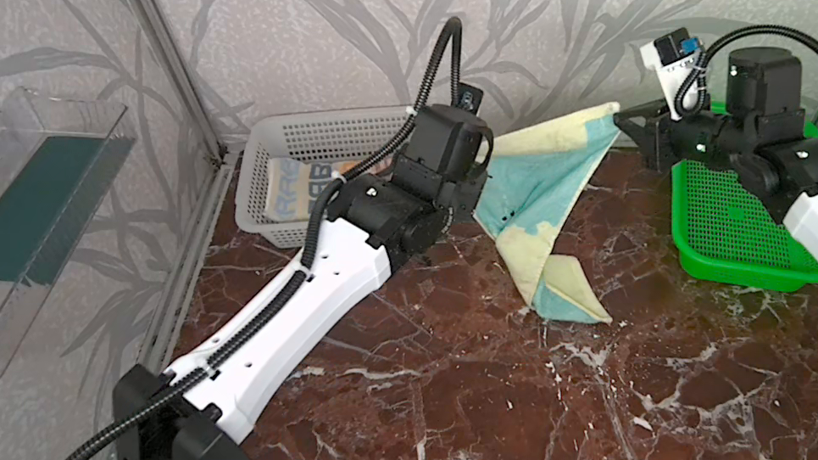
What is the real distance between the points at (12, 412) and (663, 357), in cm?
87.1
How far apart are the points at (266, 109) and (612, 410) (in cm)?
83.4
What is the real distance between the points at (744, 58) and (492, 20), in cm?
56.0
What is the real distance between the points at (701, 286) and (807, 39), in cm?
50.6
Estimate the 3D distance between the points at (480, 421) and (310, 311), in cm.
49.3
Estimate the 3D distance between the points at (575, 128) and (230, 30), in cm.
65.4
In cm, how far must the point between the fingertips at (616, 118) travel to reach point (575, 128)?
5.4
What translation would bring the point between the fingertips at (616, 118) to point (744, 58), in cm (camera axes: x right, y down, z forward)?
8.5, -3.2, -18.5
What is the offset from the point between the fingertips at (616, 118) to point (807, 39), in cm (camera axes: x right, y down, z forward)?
16.1, -5.9, -15.4
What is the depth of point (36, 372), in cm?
78.6
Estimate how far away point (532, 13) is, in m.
1.062
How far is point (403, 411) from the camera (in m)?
0.899
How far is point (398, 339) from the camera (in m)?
0.977
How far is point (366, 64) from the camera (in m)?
1.136
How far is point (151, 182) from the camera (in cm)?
106.8
